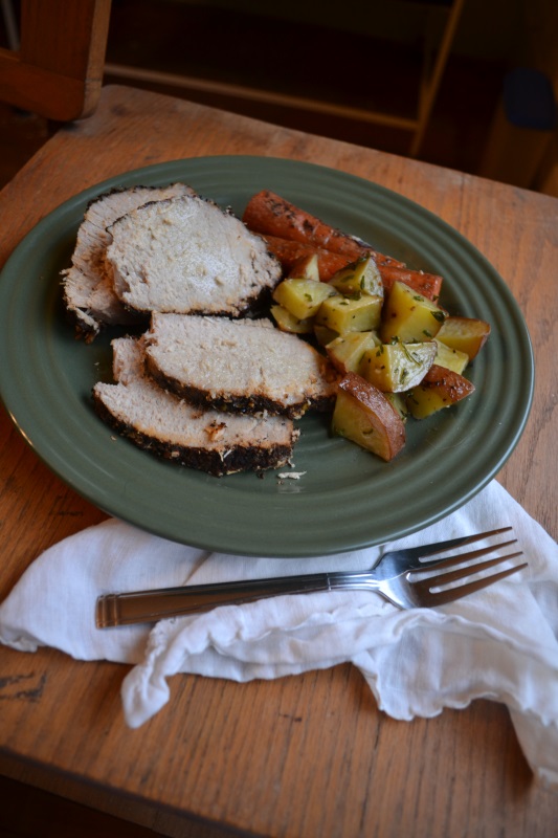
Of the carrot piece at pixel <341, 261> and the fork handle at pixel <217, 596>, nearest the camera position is the fork handle.
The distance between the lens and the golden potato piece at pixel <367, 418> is 46.8 centimetres.
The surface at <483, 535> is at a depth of 44.0 centimetres.
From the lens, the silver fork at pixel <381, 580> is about 42.4 centimetres away.
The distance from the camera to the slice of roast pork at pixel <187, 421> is 47.0 centimetres.
